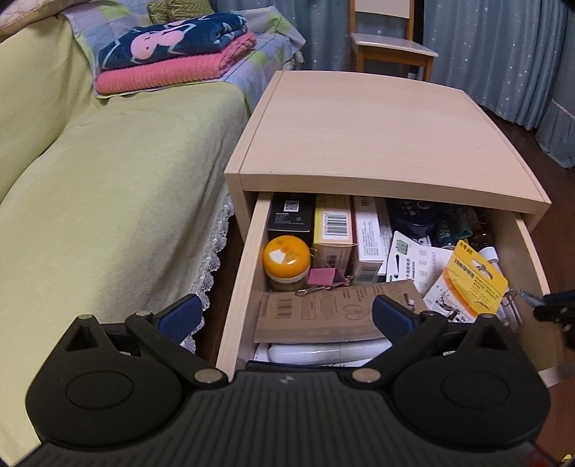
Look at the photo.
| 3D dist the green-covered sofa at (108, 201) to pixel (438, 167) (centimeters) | 43.0 |
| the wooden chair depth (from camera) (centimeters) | 78.8 |
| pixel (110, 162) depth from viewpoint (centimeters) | 38.0 |
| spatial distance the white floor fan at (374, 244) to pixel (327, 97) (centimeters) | not in this picture |
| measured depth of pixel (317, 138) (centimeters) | 29.6 |
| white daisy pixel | not in this picture |
